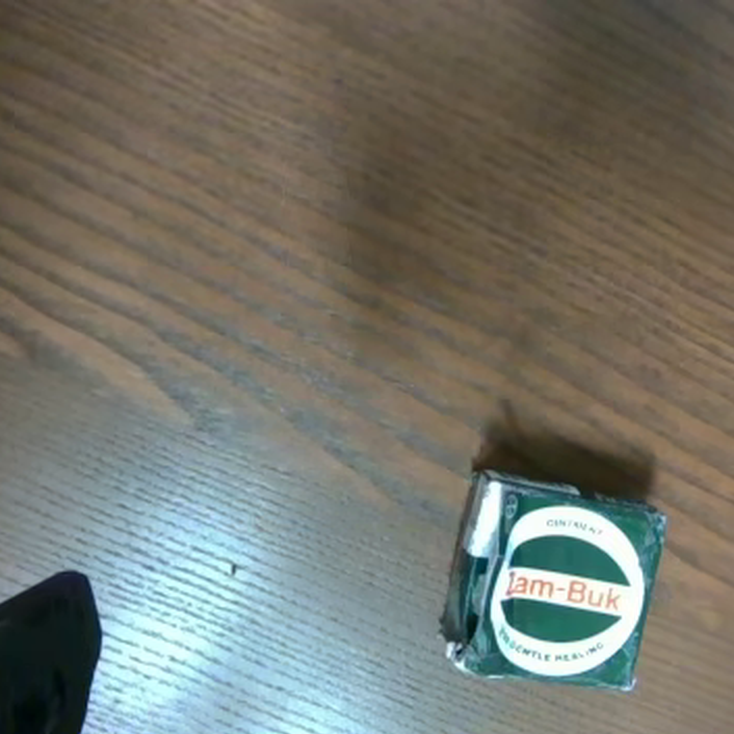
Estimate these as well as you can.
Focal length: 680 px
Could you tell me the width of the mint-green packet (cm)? Somewhere near 6.5 centimetres.
